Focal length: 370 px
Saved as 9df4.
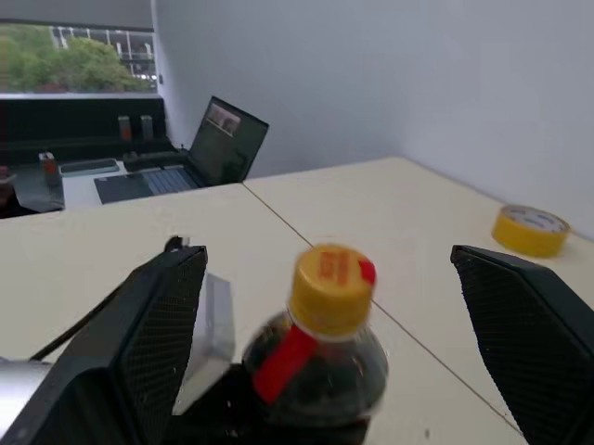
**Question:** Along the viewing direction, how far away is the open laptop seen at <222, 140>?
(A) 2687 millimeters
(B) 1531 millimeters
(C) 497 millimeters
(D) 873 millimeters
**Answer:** D

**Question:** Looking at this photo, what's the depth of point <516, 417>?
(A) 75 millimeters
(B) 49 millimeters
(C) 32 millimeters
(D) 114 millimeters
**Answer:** A

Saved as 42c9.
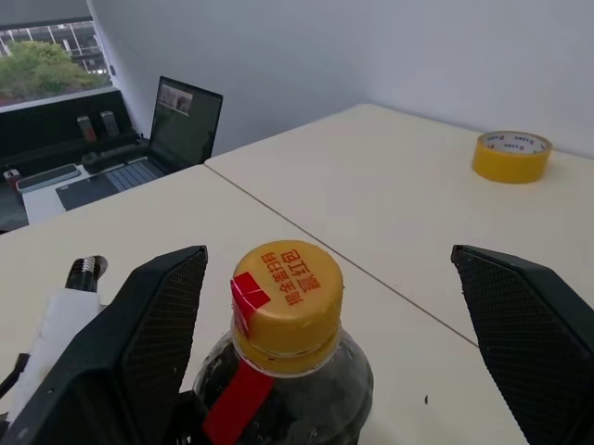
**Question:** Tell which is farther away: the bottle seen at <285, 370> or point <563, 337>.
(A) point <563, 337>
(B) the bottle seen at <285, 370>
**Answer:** B

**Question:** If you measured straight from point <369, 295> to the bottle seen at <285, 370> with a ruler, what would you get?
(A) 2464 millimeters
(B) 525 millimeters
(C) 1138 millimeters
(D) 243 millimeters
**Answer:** D

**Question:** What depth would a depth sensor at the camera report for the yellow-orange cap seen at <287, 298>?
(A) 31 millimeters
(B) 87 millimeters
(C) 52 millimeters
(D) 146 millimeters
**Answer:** B

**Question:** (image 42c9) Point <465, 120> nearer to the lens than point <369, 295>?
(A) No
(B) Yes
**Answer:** A

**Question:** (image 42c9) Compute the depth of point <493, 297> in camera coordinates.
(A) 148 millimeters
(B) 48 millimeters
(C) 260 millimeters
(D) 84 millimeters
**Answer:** D

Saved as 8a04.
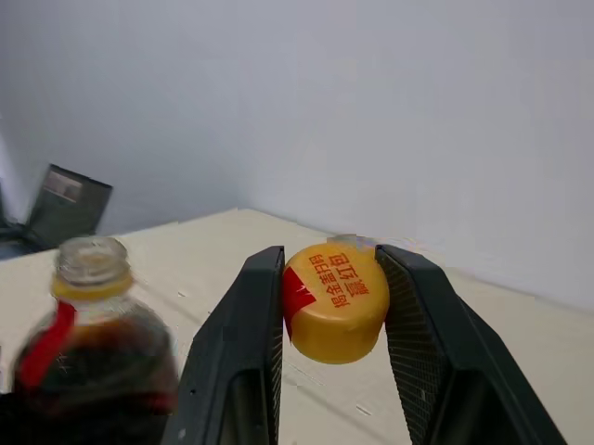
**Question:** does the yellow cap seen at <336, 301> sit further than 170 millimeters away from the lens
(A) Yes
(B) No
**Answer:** B

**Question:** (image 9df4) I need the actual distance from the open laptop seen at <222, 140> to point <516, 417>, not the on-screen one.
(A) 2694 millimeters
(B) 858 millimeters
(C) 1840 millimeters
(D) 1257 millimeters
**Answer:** B

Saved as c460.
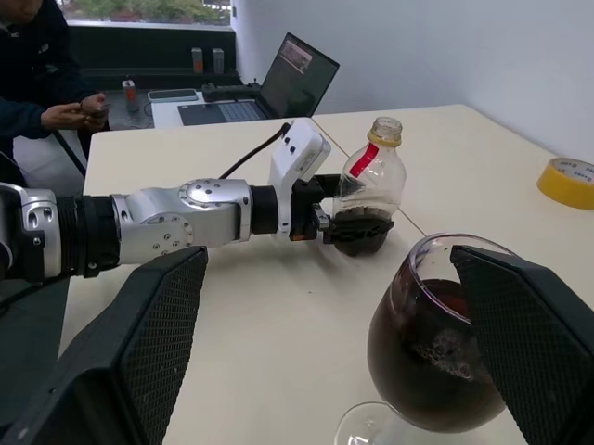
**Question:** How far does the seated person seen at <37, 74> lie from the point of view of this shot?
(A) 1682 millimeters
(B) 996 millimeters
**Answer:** B

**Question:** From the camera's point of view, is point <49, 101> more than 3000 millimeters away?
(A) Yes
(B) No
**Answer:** B

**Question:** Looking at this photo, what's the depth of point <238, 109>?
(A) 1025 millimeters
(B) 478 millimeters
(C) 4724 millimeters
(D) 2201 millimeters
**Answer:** A

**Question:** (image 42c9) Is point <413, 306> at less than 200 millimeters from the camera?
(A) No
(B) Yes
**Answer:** A

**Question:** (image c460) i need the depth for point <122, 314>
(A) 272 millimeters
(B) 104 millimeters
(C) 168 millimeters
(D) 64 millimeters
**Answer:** D

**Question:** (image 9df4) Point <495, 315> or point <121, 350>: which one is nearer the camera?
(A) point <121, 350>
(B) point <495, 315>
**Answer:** A

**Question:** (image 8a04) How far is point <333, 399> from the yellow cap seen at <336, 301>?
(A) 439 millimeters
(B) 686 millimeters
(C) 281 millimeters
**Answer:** C

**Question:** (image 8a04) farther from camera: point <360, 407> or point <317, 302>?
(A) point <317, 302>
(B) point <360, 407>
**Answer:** B

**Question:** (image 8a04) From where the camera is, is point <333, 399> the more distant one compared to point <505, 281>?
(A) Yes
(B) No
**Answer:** B

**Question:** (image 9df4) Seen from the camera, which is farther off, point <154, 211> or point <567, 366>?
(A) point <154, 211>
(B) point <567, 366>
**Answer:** A

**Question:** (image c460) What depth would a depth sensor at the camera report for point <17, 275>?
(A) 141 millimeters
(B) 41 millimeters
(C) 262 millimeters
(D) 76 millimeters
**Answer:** C

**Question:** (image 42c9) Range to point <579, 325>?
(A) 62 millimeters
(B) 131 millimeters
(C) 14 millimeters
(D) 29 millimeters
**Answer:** A

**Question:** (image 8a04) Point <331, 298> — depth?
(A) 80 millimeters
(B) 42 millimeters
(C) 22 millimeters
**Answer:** A

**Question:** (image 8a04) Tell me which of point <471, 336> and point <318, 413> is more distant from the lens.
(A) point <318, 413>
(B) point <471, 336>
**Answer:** A

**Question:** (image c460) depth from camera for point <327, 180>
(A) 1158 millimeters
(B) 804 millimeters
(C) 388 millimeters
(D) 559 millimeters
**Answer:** C

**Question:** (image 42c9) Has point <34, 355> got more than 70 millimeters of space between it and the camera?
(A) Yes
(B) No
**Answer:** A

